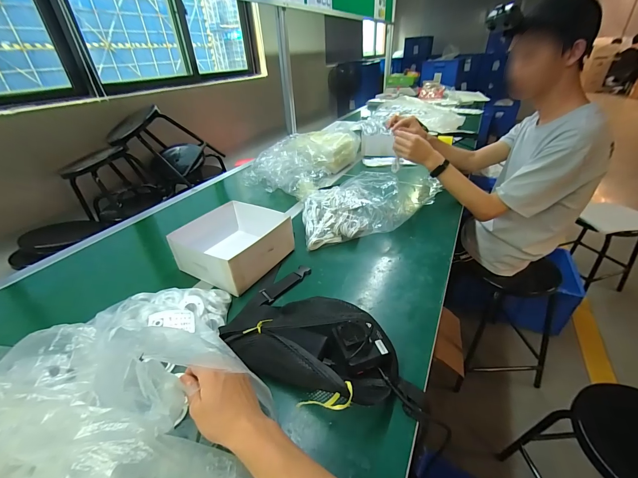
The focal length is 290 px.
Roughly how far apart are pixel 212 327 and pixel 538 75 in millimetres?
1037

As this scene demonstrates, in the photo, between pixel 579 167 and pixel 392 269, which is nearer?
pixel 392 269

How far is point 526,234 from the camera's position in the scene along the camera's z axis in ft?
3.106

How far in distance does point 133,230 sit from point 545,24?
2.093 metres

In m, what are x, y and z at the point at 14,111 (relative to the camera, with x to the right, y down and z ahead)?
(-1.398, -0.585, 1.319)

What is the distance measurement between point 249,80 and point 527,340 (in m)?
2.679

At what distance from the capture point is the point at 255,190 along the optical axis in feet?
3.522

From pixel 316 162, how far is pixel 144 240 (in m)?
1.310

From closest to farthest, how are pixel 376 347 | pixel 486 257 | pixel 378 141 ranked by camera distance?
pixel 376 347 → pixel 486 257 → pixel 378 141

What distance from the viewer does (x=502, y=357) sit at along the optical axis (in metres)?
1.445

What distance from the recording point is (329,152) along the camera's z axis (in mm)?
1111

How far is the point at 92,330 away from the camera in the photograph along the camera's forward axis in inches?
16.62

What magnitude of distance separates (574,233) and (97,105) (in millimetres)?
3149

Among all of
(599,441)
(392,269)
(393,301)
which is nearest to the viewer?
(393,301)

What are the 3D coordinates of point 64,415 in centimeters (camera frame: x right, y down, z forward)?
(-26.4, 18.3, 29.8)

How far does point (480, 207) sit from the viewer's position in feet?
2.867

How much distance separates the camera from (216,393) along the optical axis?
0.344 m

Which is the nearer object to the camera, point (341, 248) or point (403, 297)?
point (403, 297)

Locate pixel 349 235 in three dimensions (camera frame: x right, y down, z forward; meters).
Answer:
(0.078, -0.010, 0.743)

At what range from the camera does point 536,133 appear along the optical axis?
0.930 metres

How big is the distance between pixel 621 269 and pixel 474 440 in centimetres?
153.8

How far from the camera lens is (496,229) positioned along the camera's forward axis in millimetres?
997
